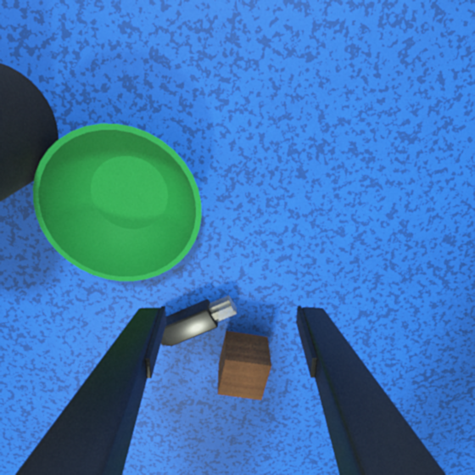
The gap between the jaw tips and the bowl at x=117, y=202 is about 13.3 cm.
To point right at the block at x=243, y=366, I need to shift 0.7 cm right and 9.7 cm down.
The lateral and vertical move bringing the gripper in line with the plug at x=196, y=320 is 2.4 cm left and 7.2 cm down.
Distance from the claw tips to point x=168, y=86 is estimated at 14.0 cm.
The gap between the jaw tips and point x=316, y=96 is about 14.2 cm.
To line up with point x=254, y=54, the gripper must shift right.
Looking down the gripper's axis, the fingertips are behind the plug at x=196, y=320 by 10.7 cm.
